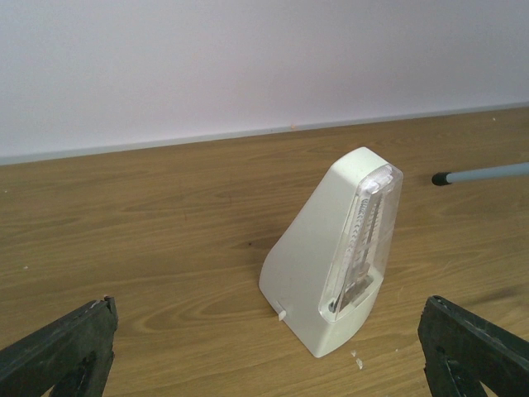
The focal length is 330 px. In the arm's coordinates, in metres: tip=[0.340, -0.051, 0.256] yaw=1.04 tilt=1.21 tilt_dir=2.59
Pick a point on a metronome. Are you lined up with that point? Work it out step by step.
Metronome: at (331, 257)
Going straight down, the gripper lands: below the picture
Offset right in the picture ≈ 0.058 m
Offset up in the picture ≈ 0.100 m
Picture right, in the arm's axes = (cos(yaw), sin(yaw)) = (cos(1.04), sin(1.04)) = (0.506, 0.862)
Picture up, in the arm's axes = (-sin(yaw), cos(yaw)) = (-0.862, 0.506)
Move = offset right * picture right + offset up * picture up = 0.058 * (0.506, 0.862) + 0.100 * (-0.862, 0.506) = (-0.057, 0.101) m
Target = tip + move = (0.340, -0.051) + (-0.057, 0.101) = (0.283, 0.050) m
Length of the move = sqrt((-0.057)^2 + 0.101^2) = 0.116 m
Lined up (within 0.02 m)? 0.116 >= 0.02, so no
